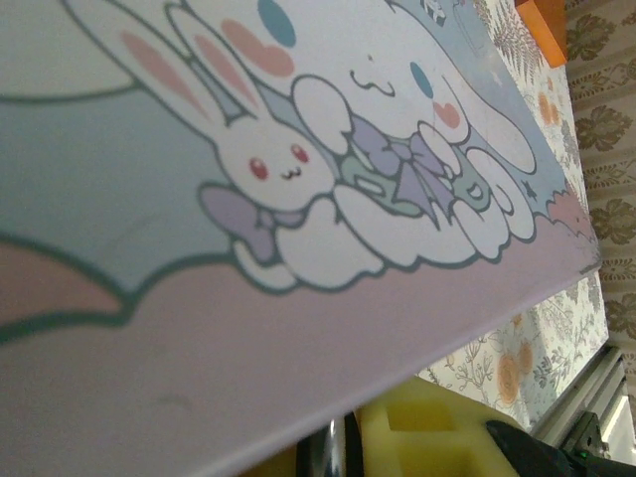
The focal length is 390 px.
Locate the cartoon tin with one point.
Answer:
(298, 199)

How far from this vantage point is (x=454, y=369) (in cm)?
24.8

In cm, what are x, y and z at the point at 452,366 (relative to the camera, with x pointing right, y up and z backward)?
(8.4, -8.1, -24.7)

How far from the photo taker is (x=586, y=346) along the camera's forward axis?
45.9cm

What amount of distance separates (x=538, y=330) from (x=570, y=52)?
1.589 feet

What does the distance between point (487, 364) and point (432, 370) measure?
7.4cm

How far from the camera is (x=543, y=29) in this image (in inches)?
17.64

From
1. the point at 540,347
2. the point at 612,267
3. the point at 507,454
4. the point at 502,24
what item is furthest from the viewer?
the point at 612,267

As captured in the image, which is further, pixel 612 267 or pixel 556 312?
pixel 612 267

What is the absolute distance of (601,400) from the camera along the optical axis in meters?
0.471

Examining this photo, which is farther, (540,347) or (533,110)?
(533,110)

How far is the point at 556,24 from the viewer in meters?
0.477

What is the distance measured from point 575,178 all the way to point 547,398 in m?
0.313

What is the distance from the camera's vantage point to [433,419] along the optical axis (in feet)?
0.230

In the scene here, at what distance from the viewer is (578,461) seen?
0.335m

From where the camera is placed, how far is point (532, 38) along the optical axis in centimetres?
45.8

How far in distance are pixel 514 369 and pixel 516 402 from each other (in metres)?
0.026

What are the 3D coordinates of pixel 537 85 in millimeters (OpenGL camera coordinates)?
(252, 179, -448)
